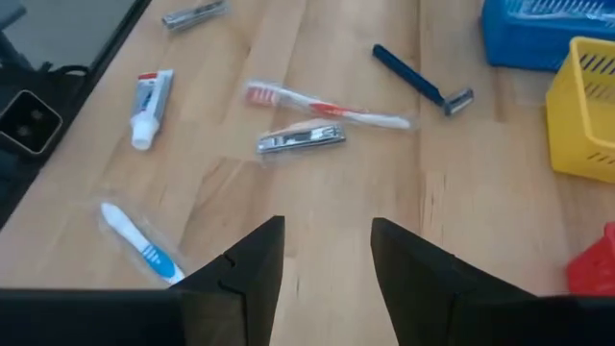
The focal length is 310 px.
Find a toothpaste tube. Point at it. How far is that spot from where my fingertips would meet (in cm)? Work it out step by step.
Where the fingertips would meet: at (334, 228), depth ≈ 10.9 cm
Toothpaste tube: at (150, 106), depth ≈ 29.1 cm
Forward = object depth - fingertip depth = 29.1 - 10.9 = 18.2 cm
Right of the fingertips ≈ -15.5 cm
Down from the fingertips ≈ -8.3 cm
Distance = sqrt(forward^2 + right^2 + down^2) = sqrt(18.2^2 + (-15.5)^2 + (-8.3)^2) = 25.3 cm
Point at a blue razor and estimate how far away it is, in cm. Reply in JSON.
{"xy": [422, 82], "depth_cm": 30.5}
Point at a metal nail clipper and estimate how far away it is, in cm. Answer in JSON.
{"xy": [300, 141], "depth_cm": 27.5}
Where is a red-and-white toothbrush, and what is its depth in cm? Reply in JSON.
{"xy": [327, 109], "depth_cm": 29.7}
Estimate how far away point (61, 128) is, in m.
0.291
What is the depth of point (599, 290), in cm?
19.1
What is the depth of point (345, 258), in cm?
23.5
